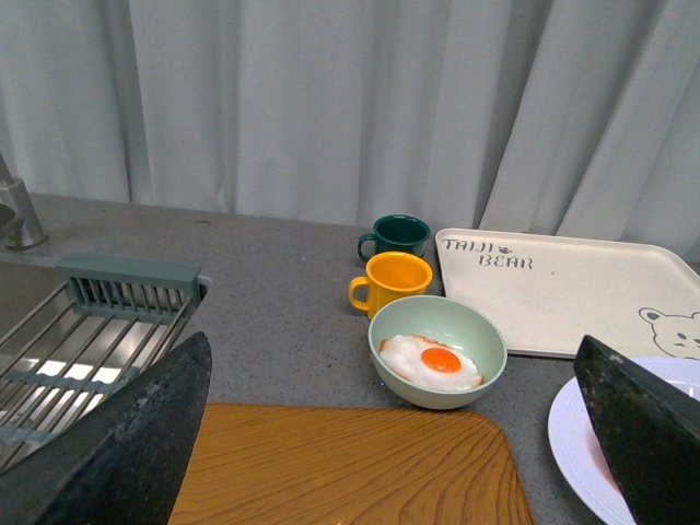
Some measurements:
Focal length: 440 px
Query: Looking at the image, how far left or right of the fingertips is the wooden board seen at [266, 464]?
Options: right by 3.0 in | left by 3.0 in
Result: left by 3.0 in
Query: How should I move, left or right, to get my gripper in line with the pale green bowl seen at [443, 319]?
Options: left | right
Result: right
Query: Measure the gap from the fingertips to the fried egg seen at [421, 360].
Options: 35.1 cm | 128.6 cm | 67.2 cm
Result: 35.1 cm
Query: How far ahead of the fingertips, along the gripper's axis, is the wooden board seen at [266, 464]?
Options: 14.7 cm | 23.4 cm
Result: 14.7 cm
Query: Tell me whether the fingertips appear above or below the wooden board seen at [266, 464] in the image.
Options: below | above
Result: above
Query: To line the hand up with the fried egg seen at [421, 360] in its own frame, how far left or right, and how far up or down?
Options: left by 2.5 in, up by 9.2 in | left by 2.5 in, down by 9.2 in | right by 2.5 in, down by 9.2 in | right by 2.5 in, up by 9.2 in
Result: right by 2.5 in, down by 9.2 in
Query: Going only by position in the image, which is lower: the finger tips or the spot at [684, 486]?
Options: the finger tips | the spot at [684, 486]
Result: the spot at [684, 486]
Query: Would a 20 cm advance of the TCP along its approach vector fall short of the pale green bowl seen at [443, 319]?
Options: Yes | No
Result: Yes
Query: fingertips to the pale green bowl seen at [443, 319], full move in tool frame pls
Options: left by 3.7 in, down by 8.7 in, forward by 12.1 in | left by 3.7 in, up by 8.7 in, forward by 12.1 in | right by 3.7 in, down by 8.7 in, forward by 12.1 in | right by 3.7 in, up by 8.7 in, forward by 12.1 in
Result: right by 3.7 in, down by 8.7 in, forward by 12.1 in
